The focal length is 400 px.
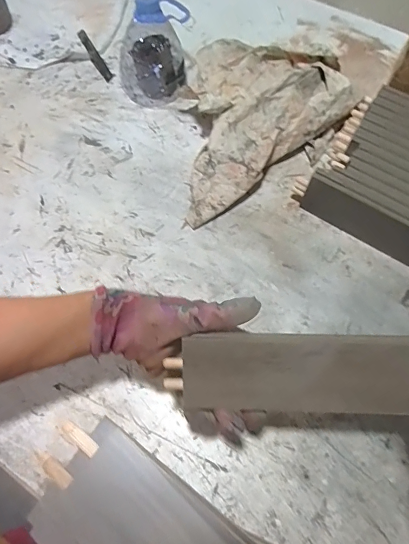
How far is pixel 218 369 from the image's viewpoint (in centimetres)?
33.8

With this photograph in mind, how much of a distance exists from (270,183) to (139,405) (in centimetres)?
32.8

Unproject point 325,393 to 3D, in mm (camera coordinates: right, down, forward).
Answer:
(102, 103, 344)

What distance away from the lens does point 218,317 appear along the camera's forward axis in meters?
0.33

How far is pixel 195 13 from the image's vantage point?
0.68 metres

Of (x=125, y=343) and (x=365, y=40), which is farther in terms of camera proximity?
(x=365, y=40)

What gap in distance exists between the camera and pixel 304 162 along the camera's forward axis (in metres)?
0.56

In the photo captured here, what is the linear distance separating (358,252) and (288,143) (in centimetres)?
16.9

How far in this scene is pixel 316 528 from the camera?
37.9 cm

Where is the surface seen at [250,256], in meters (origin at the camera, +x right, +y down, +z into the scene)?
(0.056, -0.019, 0.494)

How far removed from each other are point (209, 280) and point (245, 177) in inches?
5.50

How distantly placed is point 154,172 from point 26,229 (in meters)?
0.19

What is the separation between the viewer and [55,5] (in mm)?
704

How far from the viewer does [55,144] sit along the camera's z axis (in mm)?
570

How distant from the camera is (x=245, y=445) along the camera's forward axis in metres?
0.41

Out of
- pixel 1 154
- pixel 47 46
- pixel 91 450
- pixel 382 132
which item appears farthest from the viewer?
pixel 47 46

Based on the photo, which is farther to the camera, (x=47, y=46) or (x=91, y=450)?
(x=47, y=46)

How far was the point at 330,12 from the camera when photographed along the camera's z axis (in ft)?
2.15

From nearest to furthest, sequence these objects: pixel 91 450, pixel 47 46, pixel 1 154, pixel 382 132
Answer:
pixel 91 450 → pixel 382 132 → pixel 1 154 → pixel 47 46

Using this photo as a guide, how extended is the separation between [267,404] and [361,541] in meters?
0.16

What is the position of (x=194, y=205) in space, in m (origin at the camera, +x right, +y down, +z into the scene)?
(-0.013, -0.086, 0.511)

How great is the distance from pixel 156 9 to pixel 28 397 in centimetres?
49.6

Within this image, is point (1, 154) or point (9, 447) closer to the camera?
point (9, 447)
